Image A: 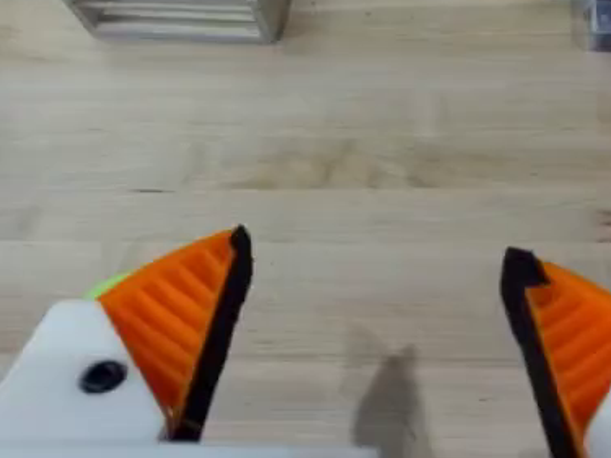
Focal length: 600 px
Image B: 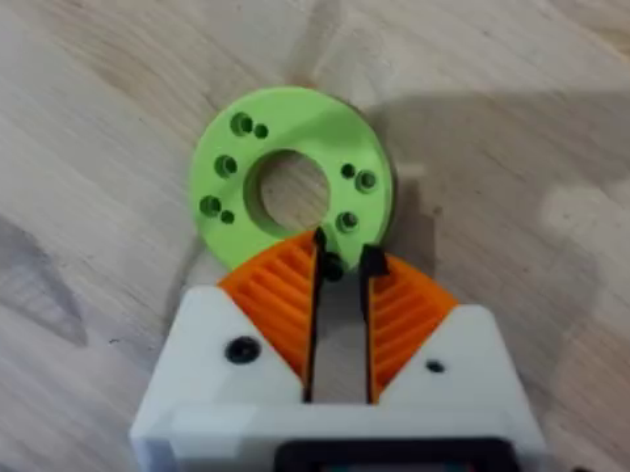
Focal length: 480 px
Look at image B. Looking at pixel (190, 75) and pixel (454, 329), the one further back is pixel (190, 75).
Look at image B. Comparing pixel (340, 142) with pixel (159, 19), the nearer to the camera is pixel (340, 142).
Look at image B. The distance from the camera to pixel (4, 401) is 28 centimeters.
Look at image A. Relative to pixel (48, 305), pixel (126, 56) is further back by 9 centimeters.
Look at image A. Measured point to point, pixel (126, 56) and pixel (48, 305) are 24 centimeters apart.
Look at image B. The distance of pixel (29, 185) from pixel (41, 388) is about 11 centimeters.
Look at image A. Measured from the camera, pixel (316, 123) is 50 centimeters away.
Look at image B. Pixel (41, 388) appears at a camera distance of 27 centimeters.
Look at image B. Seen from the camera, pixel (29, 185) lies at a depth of 25 centimeters.
